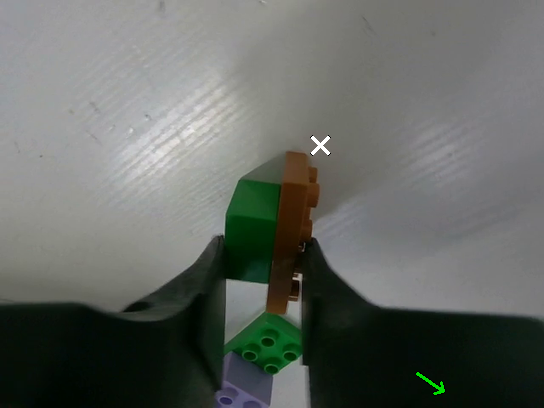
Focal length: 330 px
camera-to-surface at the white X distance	0.140 metres
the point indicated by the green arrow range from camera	0.029 metres
